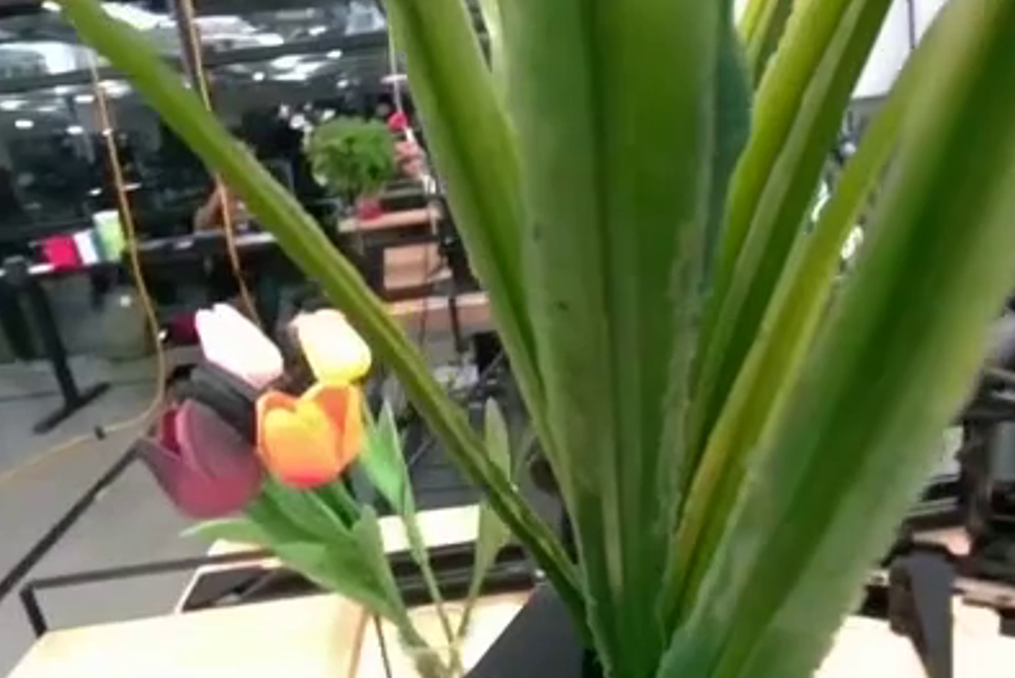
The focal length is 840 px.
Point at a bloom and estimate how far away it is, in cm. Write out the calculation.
Location: (310, 426)
Edges: (258, 435), (361, 435)
Apparent size = 361 - 258 = 103 px
Real size ≈ 4.0 cm
Depth = focal length × real size / apparent size = 840 × 4.0 / 103 = 32.6 cm
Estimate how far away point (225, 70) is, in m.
3.936
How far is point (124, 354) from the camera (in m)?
4.250
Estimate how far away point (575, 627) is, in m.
0.084
